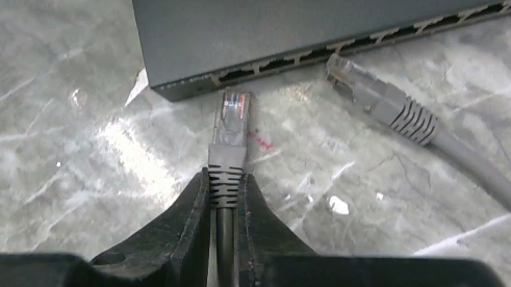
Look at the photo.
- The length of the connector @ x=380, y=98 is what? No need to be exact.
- Looks like 0.04 m.
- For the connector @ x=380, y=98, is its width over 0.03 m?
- Nope
